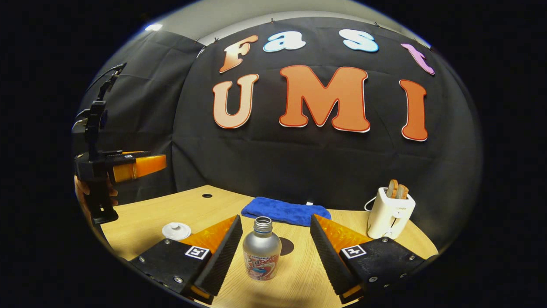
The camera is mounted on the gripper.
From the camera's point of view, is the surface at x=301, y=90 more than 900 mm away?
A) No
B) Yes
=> A) No
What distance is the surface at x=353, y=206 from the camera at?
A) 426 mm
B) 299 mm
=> A) 426 mm
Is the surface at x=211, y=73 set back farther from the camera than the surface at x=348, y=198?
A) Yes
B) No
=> A) Yes
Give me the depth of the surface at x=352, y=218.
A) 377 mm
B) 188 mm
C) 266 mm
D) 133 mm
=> A) 377 mm
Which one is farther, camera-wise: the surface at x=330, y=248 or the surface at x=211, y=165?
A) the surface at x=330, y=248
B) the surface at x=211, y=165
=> B) the surface at x=211, y=165
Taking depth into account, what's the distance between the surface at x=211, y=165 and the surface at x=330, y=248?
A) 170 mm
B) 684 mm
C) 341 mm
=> B) 684 mm
